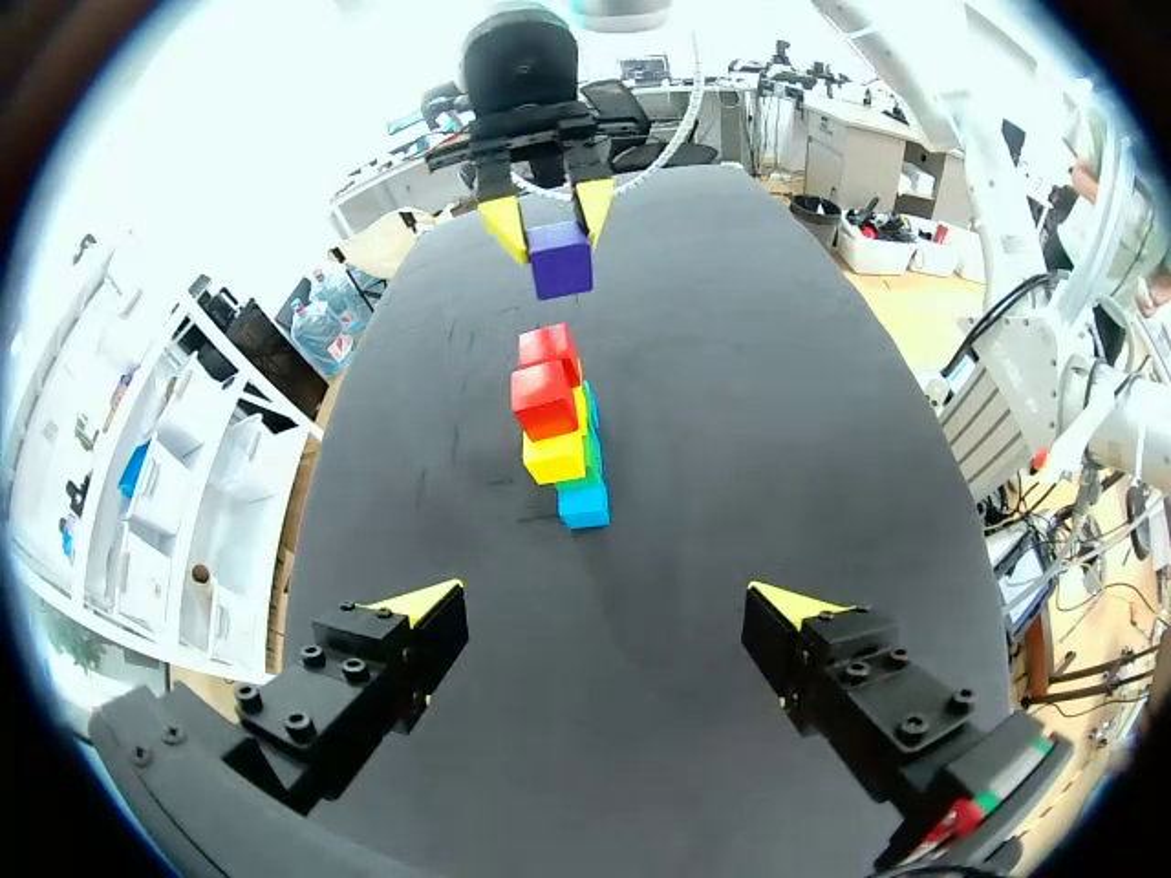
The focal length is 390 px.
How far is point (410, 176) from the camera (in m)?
2.341
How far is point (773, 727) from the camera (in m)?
0.185
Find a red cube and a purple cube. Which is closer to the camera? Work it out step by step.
Red cube: at (551, 342), depth: about 23.4 cm
Purple cube: at (558, 247), depth: about 16.9 cm
Depths: 16.9 < 23.4
Closer to the camera: purple cube
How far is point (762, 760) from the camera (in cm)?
17.4
